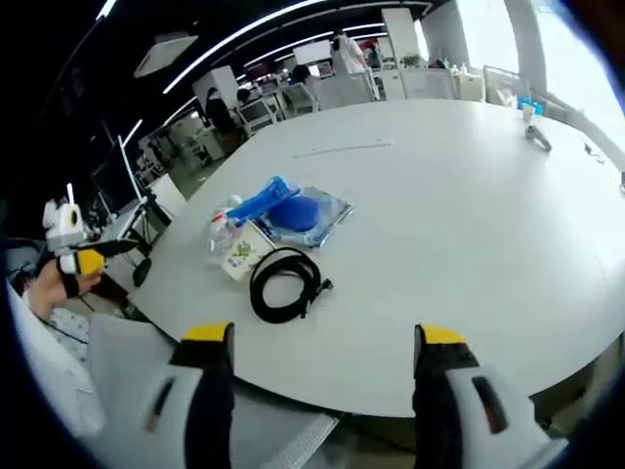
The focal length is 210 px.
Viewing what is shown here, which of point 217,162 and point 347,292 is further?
point 217,162

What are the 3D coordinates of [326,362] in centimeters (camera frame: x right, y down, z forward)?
(0.6, 14.1, 20.0)

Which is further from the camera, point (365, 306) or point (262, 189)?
point (262, 189)

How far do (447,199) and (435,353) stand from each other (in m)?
0.317

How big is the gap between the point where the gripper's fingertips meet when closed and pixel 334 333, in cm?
11.1

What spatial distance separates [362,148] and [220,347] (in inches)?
22.05

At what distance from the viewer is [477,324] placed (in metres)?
0.168

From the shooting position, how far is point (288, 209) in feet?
1.265

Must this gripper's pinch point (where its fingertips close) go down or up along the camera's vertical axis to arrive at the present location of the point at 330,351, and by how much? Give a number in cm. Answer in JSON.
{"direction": "down", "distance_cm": 7.5}

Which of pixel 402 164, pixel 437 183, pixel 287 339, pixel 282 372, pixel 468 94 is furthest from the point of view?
pixel 468 94

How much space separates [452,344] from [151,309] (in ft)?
1.799

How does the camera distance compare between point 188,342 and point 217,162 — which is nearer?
point 188,342

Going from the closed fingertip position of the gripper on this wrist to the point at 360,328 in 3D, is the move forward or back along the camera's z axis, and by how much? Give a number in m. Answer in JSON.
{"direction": "forward", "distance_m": 0.089}

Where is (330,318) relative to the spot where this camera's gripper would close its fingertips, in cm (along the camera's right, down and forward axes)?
(0.0, 4.4, 11.0)

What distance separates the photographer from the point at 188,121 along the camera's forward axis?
3.963m

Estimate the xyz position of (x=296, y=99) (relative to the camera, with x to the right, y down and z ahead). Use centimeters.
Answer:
(-34.2, -189.9, 234.8)

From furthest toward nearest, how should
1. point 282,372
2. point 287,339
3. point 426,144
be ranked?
point 426,144 → point 287,339 → point 282,372

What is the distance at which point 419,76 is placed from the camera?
1031 mm

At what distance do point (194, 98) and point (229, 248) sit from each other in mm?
6319

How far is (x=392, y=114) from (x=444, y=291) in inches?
29.13

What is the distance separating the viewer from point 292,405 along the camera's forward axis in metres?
0.171

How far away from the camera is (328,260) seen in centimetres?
29.9

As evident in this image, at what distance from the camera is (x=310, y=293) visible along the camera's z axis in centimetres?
25.3

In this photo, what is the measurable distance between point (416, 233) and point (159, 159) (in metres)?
6.192

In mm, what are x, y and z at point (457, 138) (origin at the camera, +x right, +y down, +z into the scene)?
(392, -284, 442)

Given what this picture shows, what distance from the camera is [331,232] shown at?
313 millimetres

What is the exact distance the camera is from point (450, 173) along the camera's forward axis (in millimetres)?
351
